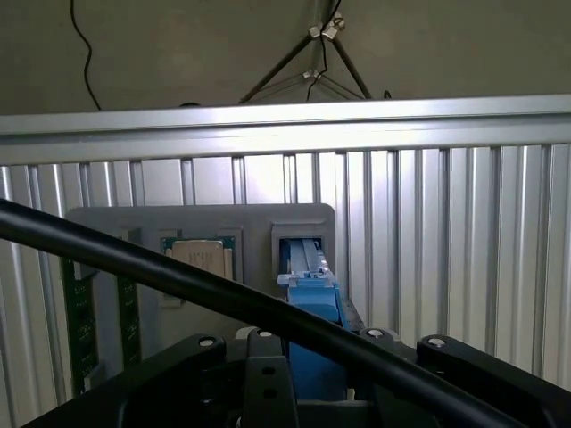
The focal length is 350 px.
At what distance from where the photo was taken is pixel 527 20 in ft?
3.569

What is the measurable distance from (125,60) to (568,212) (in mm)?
1168

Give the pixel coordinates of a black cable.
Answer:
(178, 279)

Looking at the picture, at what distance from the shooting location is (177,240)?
0.257 metres

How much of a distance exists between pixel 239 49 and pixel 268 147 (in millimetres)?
925

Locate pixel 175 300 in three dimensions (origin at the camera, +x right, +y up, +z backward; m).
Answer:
(-0.084, -0.063, -0.268)

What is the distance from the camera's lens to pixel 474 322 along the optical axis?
0.286m

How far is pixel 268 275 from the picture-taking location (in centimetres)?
26.8

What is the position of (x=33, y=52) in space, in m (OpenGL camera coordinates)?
(-0.774, 0.510, -1.067)

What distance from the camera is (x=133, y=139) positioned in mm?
270

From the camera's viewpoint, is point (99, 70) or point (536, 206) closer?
point (536, 206)

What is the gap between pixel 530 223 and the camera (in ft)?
0.915

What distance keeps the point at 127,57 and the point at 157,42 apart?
0.104 m

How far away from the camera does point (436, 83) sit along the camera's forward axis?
1.089m

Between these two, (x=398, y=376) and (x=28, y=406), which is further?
(x=28, y=406)

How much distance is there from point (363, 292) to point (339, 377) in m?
0.175

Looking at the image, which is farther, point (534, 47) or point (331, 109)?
point (534, 47)

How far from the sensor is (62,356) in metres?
0.285
